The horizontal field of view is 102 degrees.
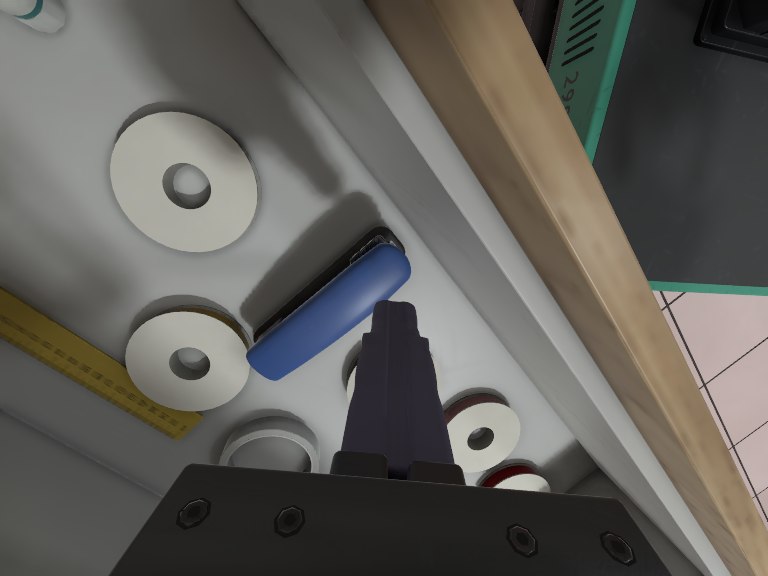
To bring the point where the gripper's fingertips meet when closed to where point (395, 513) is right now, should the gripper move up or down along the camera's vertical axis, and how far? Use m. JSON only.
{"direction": "down", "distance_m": 0.023}

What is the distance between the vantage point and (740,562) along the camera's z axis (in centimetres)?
19.3

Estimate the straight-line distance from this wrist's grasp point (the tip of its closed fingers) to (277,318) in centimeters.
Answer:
12.8

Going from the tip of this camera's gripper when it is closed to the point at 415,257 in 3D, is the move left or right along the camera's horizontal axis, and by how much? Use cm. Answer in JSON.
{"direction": "right", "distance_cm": 2.2}

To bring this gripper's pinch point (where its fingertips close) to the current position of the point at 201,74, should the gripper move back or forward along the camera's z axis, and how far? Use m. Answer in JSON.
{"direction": "forward", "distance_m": 0.037}

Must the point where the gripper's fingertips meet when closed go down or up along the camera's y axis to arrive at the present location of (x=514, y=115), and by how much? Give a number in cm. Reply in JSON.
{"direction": "up", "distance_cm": 6.0}

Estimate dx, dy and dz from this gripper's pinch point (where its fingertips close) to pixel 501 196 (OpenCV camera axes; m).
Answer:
(0.036, -0.047, -0.058)

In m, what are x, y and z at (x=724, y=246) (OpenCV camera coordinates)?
(0.444, -0.054, 0.403)

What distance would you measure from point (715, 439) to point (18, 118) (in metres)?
0.422

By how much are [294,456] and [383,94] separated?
1.063 ft

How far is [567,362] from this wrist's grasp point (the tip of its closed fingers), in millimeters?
88

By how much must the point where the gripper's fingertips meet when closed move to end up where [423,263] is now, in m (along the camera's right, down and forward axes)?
(0.029, -0.036, 0.103)

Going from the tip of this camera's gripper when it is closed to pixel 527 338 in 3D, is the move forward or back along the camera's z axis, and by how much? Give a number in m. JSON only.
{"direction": "forward", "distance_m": 0.019}

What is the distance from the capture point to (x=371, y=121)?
0.440ft

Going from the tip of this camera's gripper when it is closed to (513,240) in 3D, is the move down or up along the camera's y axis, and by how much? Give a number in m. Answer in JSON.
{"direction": "up", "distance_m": 0.034}

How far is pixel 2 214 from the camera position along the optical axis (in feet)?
0.686

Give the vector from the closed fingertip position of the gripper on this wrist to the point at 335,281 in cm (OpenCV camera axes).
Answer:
(-3.8, -1.9, 3.9)

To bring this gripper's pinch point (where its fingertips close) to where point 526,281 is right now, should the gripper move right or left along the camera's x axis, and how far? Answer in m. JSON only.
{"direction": "right", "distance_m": 0.056}

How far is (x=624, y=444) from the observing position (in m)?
0.175

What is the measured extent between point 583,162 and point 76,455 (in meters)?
0.409
